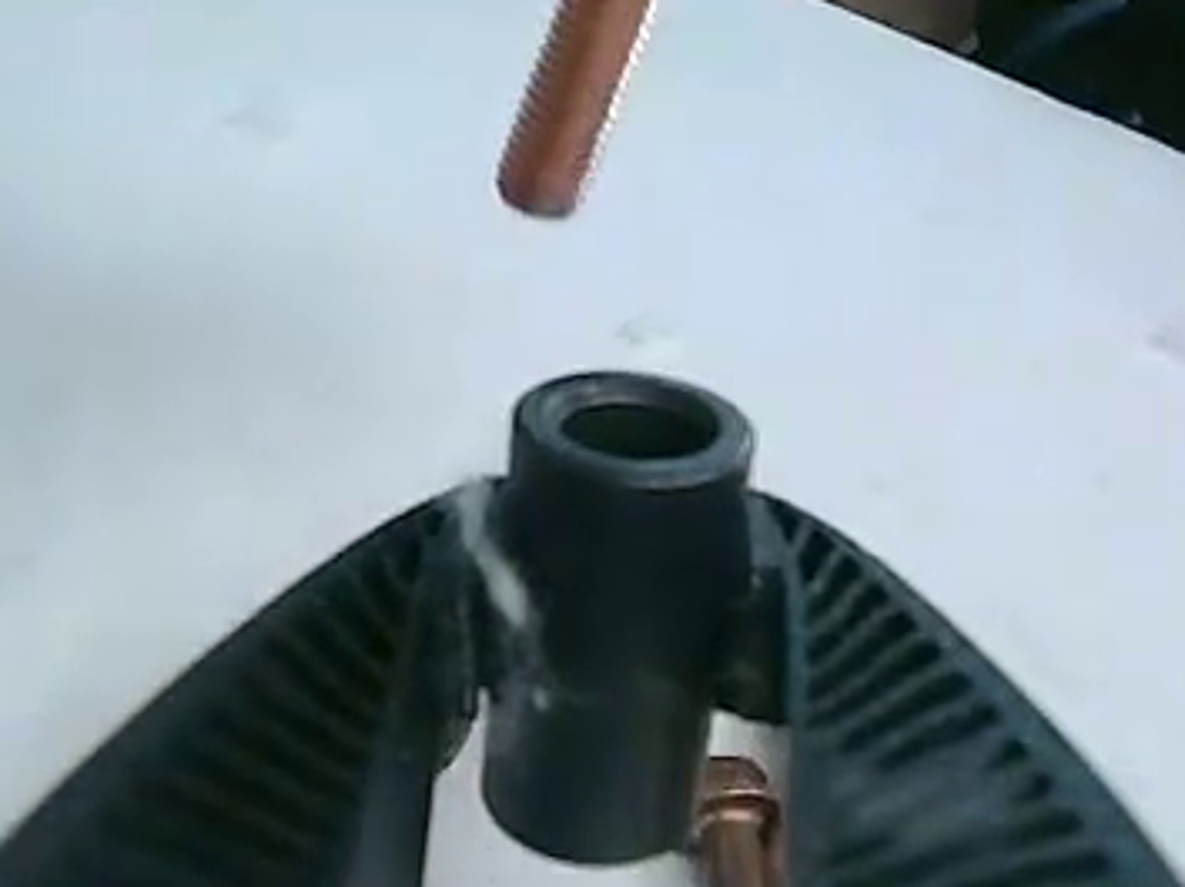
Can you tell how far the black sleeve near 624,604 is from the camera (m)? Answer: 0.116 metres, roughly.
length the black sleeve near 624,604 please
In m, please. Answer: Approximately 0.040 metres.
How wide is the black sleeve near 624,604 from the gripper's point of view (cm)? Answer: Approximately 2.1 centimetres.
